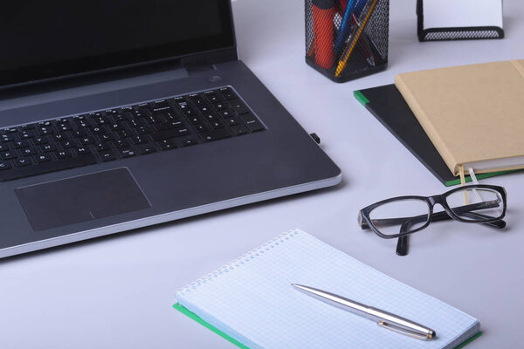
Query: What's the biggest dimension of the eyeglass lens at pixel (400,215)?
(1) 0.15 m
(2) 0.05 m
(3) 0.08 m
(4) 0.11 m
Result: (2)
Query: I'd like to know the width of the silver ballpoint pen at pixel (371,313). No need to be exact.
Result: 0.01 m.
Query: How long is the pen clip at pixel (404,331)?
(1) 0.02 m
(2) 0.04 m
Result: (2)
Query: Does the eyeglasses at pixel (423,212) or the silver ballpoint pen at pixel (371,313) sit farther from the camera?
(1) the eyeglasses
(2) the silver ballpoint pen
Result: (1)
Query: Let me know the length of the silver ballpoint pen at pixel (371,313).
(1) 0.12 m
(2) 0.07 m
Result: (1)
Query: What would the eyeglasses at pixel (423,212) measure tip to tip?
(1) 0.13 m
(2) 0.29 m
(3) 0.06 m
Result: (1)
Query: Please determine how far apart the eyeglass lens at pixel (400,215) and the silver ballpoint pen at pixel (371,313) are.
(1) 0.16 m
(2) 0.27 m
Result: (1)
